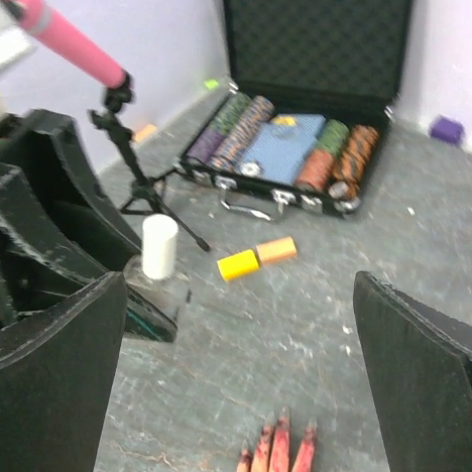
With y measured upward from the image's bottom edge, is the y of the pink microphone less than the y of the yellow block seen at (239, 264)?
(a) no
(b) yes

(a) no

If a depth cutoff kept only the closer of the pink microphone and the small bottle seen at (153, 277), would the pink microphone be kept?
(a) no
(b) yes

(a) no

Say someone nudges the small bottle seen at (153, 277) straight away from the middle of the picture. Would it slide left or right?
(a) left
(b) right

(a) left

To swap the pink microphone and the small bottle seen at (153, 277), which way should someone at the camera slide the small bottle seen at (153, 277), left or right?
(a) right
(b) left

(b) left

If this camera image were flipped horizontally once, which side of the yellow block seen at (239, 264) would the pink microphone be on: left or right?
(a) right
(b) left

(a) right

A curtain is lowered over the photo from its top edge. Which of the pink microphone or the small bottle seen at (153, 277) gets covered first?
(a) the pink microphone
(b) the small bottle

(a) the pink microphone

